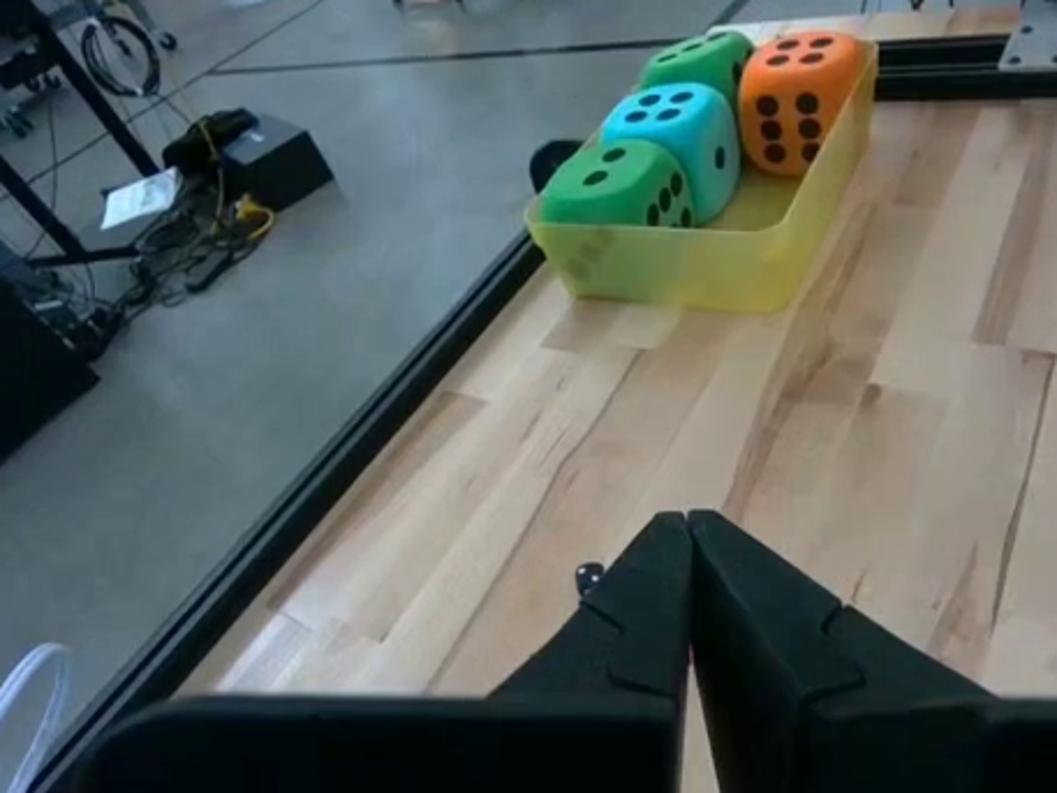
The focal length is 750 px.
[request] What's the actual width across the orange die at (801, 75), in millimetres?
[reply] 73 millimetres
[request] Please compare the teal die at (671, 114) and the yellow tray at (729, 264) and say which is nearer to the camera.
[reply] the yellow tray
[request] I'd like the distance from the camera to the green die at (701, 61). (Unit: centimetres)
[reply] 55.7 centimetres
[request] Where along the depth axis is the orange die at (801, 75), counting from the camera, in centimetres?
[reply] 51.4 centimetres
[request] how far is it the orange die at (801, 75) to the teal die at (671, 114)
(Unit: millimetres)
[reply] 92 millimetres
